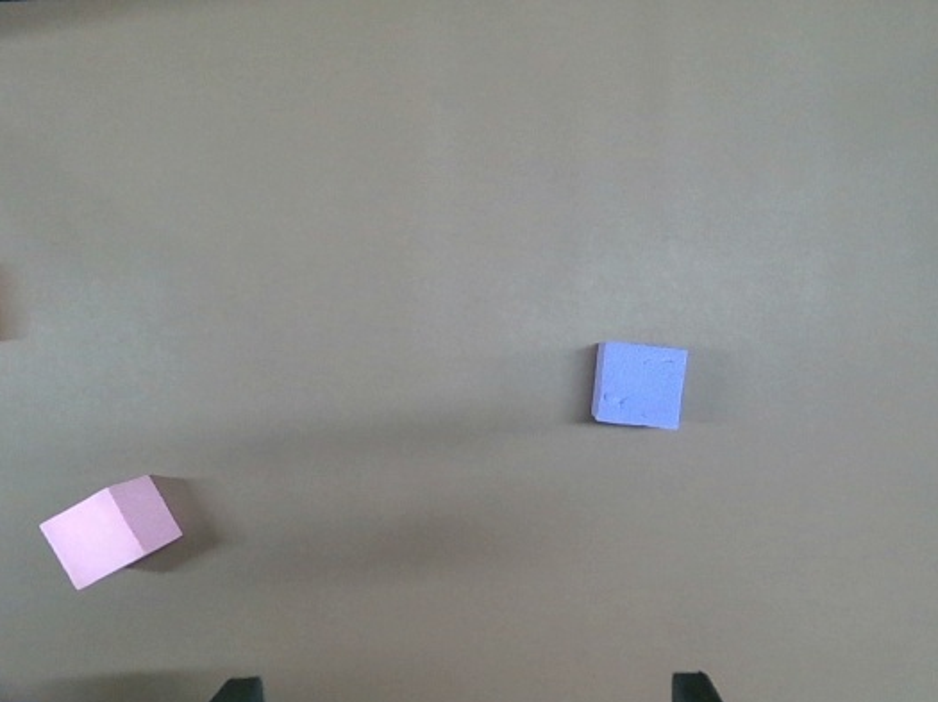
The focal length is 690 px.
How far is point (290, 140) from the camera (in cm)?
55.0
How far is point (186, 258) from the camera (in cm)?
56.2
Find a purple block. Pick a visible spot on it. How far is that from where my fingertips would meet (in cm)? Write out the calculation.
Where the fingertips would meet: pixel (471, 683), depth: about 16.4 cm
Purple block: pixel (638, 392), depth: about 50.4 cm
Ahead = object depth - fingertip depth = 50.4 - 16.4 = 34.0 cm
Right of the fingertips: about 9.9 cm
Down from the fingertips: about -8.8 cm
Total distance = sqrt(ahead^2 + right^2 + down^2) = sqrt(34.0^2 + 9.9^2 + (-8.8)^2) = 36.5 cm
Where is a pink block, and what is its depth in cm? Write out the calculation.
Position in the image: (113, 527)
Edge pixels: (92, 497), (129, 563)
Span in pixels = sqrt((129 - 92)^2 + (563 - 497)^2) = 76 px
Real span: about 5.7 cm
Distance from the camera = focal length * real span / span in pixels = 690 * 5.7 / 76 = 51.8 cm
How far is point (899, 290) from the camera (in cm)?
55.0
